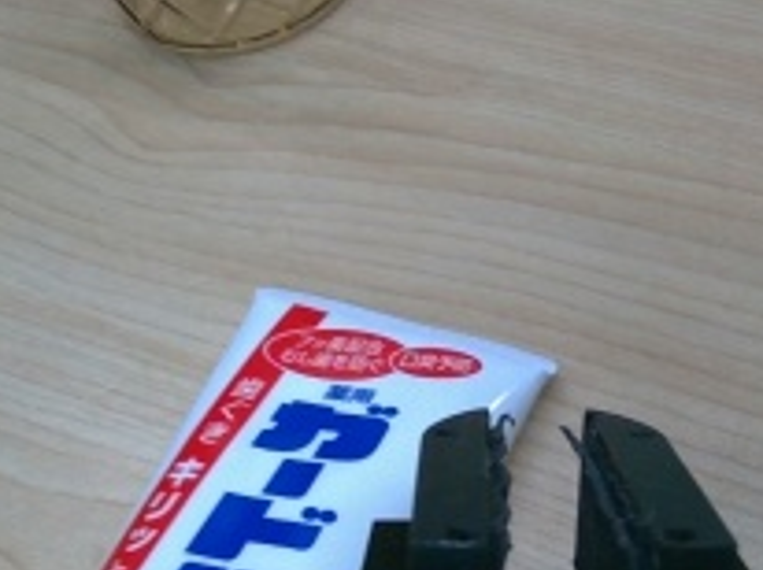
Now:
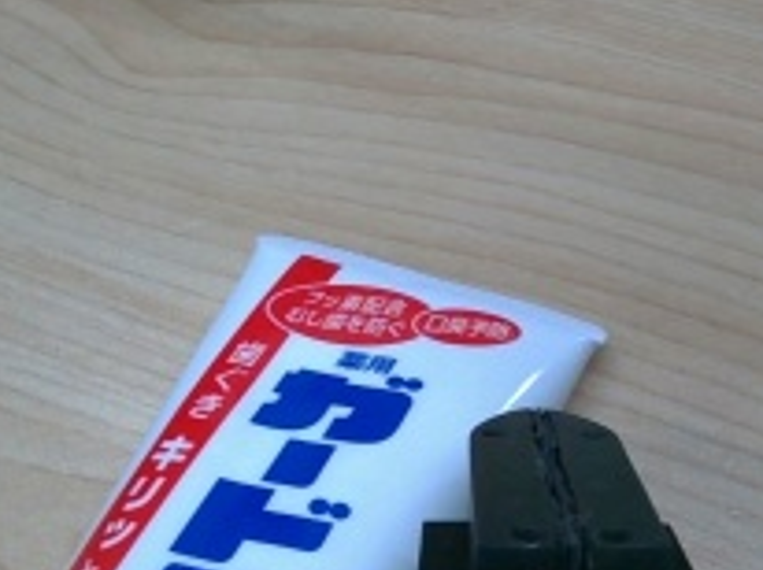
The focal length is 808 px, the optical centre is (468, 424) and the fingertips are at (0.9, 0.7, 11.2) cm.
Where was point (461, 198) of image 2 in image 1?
[432, 252]
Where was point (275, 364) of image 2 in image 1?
[272, 397]
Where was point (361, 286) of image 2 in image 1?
[345, 330]
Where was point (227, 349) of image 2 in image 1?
[231, 385]
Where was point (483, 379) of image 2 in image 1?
[448, 405]
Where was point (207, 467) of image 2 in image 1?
[216, 483]
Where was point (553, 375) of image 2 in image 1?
[511, 402]
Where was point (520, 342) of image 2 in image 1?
[481, 374]
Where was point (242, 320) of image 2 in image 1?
[243, 360]
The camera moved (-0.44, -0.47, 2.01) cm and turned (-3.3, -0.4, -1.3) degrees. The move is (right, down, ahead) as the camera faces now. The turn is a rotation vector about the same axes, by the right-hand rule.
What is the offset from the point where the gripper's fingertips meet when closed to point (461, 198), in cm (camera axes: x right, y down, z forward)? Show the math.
Same point in image 1: (432, 252)
Lens distortion: small
Corrected for the turn = (432, 252) rotated by (3.3, 0.4, 1.3) degrees = (442, 202)
Parallax in x = 442 − 461 = -19 px
Pixels from centre = 442 − 468 = -26 px
Depth = (focal length × move right − pixels from centre × move ahead) ÷ parallax = (808 × (-0.44) − (-26) × 2.01) ÷ (-19) = (-355.52 − (-52.26)) ÷ (-19) = -303.26 ÷ (-19) = 16.0 cm
Right of the camera = (x − centre x) × depth ÷ focal length = (461 − 468) × 16.0 ÷ 808 = -0.1 cm
Down from the camera = (y − centre y) × depth ÷ focal length = (198 − 424) × 16.0 ÷ 808 = -4.5 cm
From the fingertips = (right, down, depth) − fingertips = (-0.1, -4.5, 16.0) − (0.9, 0.7, 11.2) = (-1.0, -5.2, 4.8) cm
Between the fingers? no
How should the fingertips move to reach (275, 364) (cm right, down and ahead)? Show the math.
Same point in image 1: (272, 397)
Lens distortion: small
Corrected for the turn = (272, 397) rotated by (3.3, 0.4, 1.3) degrees = (278, 346)
Parallax in y = 346 − 364 = -18 px
Pixels from centre = 346 − 424 = -78 px
Depth = (focal length × move down − pixels from centre × move ahead) ÷ parallax = (808 × (-0.47) − (-78) × 2.01) ÷ (-18) = (-379.76 − (-156.78)) ÷ (-18) = -222.98 ÷ (-18) = 12.4 cm
Right of the camera = (x − centre x) × depth ÷ focal length = (275 − 468) × 12.4 ÷ 808 = -3.0 cm
Down from the camera = (y − centre y) × depth ÷ focal length = (364 − 424) × 12.4 ÷ 808 = -0.9 cm
From the fingertips = (right, down, depth) − fingertips = (-3.0, -0.9, 12.4) − (0.9, 0.7, 11.2) = (-3.9, -1.6, 1.2) cm
Between the fingers? no
